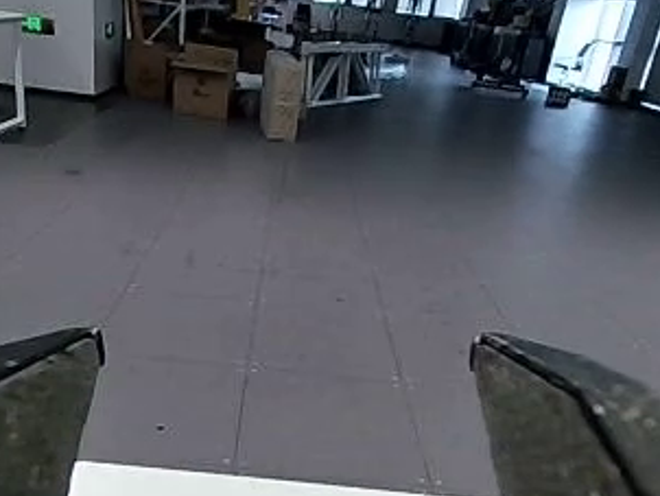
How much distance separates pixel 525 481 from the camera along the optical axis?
0.082 metres

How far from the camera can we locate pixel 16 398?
7.2 centimetres

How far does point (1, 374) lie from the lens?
0.236 ft

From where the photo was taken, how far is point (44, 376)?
0.260 feet

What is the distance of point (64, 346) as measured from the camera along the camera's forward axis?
0.086 meters
